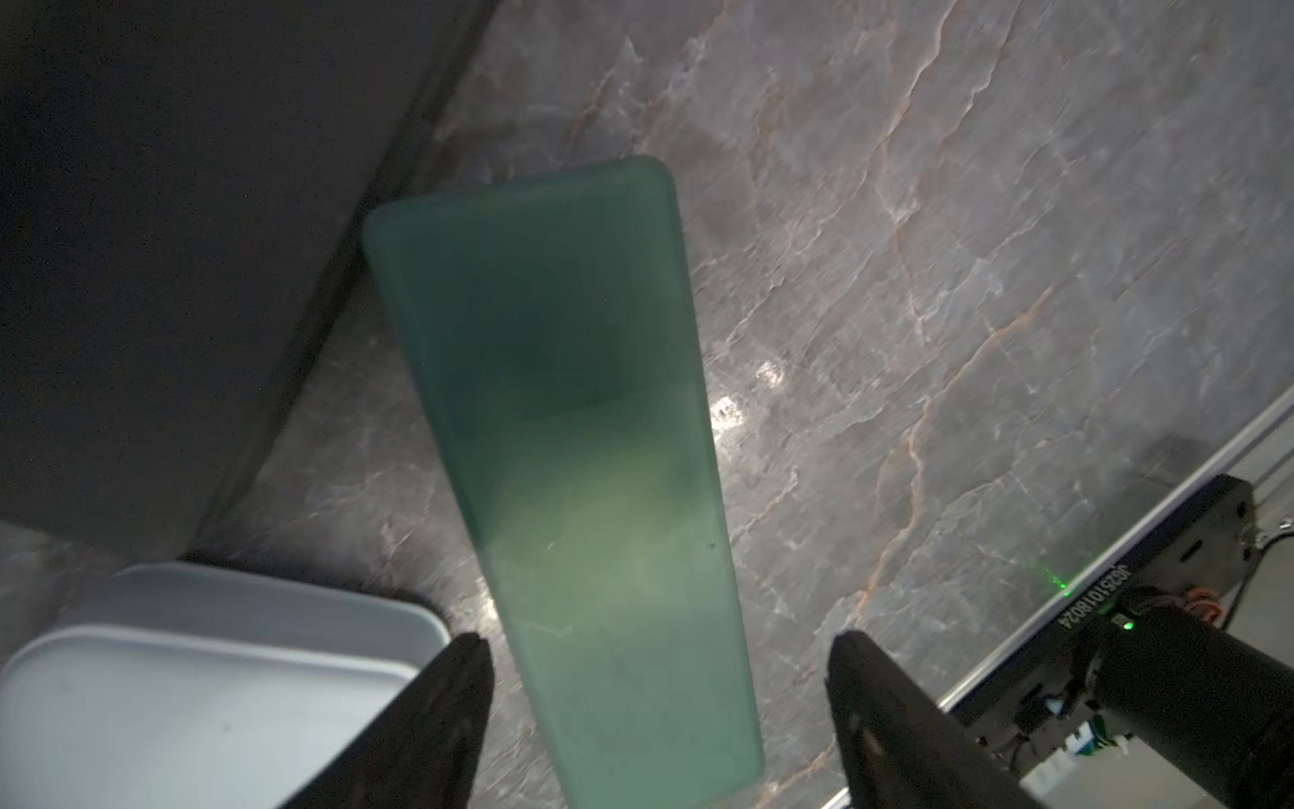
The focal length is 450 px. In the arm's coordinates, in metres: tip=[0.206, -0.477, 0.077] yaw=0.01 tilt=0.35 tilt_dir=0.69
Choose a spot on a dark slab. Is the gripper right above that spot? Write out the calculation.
Dark slab: at (174, 245)
Where the gripper would land: (620, 564)
Offset right in the picture ≈ -0.087 m
Offset up in the picture ≈ 0.078 m
Picture right, in the arm's axes = (cos(yaw), sin(yaw)) = (cos(0.01), sin(0.01)) = (1.000, 0.010)
Picture up, in the arm's axes = (-sin(yaw), cos(yaw)) = (-0.010, 1.000)
Move = offset right · picture right + offset up · picture up = -0.087 · (1.000, 0.010) + 0.078 · (-0.010, 1.000) = (-0.088, 0.077) m
Target = tip + move = (0.206, -0.477) + (-0.088, 0.077) = (0.118, -0.400) m
Distance to move = √((-0.088)² + 0.077²) = 0.117 m
Lined up (within 0.02 m)? 0.117 ≥ 0.02, so no
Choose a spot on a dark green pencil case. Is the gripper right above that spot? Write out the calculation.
Dark green pencil case: at (561, 421)
Where the gripper would land: (620, 564)
Offset right in the picture ≈ -0.014 m
Offset up in the picture ≈ 0.039 m
Picture right, in the arm's axes = (cos(yaw), sin(yaw)) = (cos(0.01), sin(0.01)) = (1.000, 0.010)
Picture up, in the arm's axes = (-sin(yaw), cos(yaw)) = (-0.010, 1.000)
Move = offset right · picture right + offset up · picture up = -0.014 · (1.000, 0.010) + 0.039 · (-0.010, 1.000) = (-0.014, 0.039) m
Target = tip + move = (0.206, -0.477) + (-0.014, 0.039) = (0.192, -0.438) m
Distance to move = √((-0.014)² + 0.039²) = 0.041 m
Lined up (within 0.02 m)? 0.041 ≥ 0.02, so no
